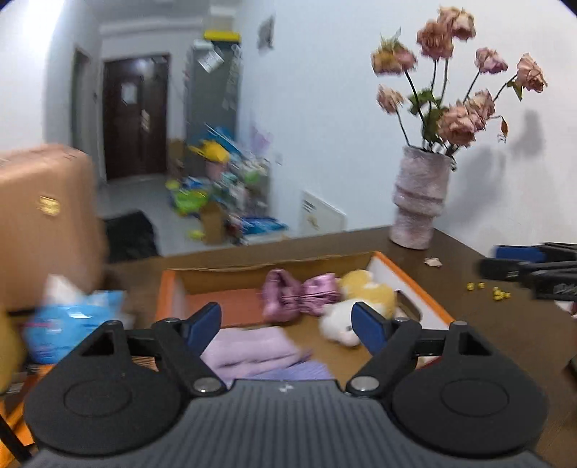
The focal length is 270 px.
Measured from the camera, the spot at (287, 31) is 1.41 m away.
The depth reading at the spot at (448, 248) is 0.62 m.
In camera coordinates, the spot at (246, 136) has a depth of 2.41 m.
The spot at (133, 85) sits 3.21 m from the camera.
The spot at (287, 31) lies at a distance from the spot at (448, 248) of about 1.69 m.
